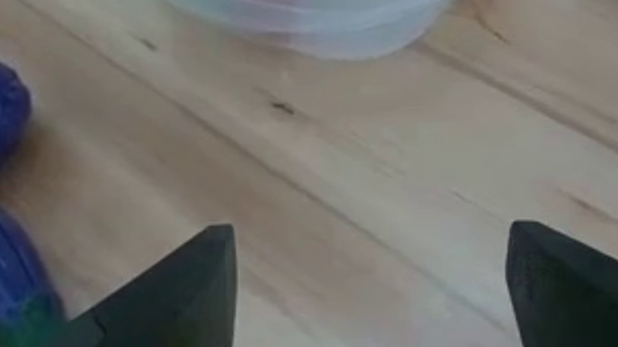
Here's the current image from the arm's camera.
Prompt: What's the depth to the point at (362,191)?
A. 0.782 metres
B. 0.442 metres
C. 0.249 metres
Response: C

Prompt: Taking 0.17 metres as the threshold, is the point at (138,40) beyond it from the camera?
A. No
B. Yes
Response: B

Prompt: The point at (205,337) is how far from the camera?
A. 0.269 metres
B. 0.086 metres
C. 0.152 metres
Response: B

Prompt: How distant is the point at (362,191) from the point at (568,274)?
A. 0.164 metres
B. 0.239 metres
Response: A

